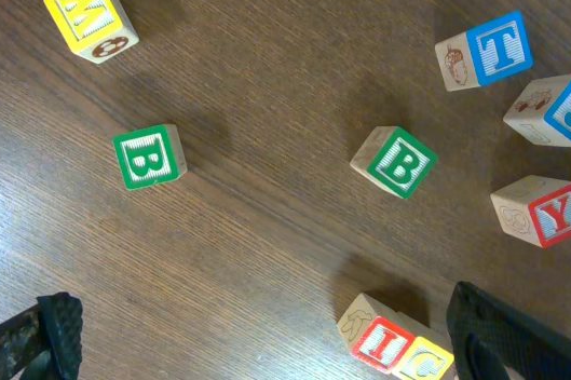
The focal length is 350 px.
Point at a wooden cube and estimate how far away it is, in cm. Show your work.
Location: (552, 116)
Opposite edges: (551, 78), (551, 145)
Apparent span = 145 - 78 = 67 px
True span ≈ 3.8 cm
Depth = focal length * true span / apparent span = 350 * 3.8 / 67 = 19.9 cm
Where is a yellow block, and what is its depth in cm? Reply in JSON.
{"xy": [424, 363], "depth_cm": 21.3}
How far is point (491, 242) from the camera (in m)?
0.23
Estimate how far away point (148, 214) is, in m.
0.22
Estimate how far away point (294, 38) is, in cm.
20.8
